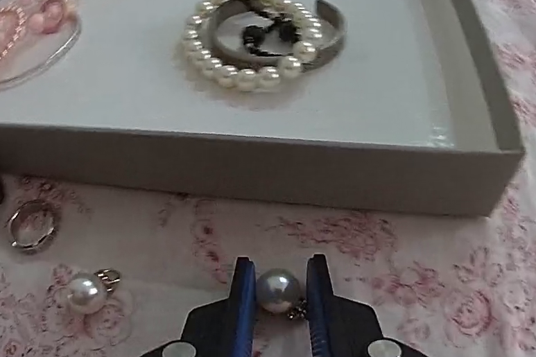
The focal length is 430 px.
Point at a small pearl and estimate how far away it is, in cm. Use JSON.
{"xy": [268, 77], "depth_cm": 17.5}
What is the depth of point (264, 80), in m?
0.176
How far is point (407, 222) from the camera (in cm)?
14.1
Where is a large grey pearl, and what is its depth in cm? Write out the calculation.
Location: (276, 290)
Edges: (277, 268), (280, 314)
Apparent span = √((280 - 277)² + (314 - 268)²) = 46 px
Actual span ≈ 1.4 cm
Depth = focal length · actual span / apparent span = 430 · 1.4 / 46 = 13.1 cm
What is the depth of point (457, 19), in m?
0.190
